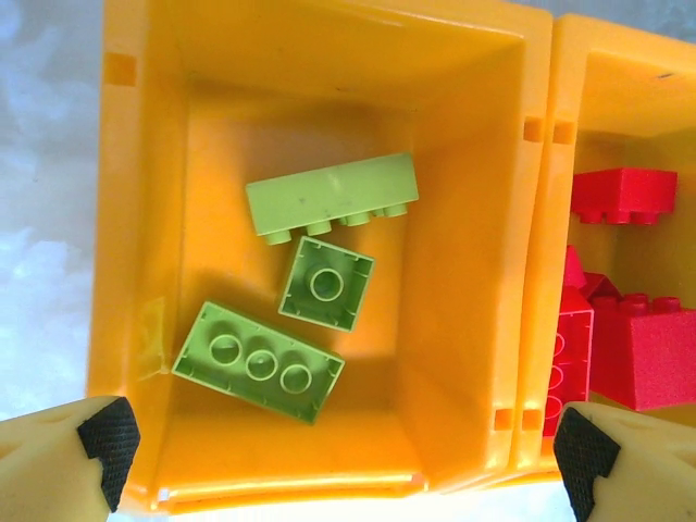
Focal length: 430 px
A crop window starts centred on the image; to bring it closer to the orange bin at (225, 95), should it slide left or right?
Left
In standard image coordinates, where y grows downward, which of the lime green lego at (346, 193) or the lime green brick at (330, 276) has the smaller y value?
The lime green lego
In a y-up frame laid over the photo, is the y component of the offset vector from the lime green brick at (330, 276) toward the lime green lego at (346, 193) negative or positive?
Positive
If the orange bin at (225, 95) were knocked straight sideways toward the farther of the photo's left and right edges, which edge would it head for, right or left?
Right
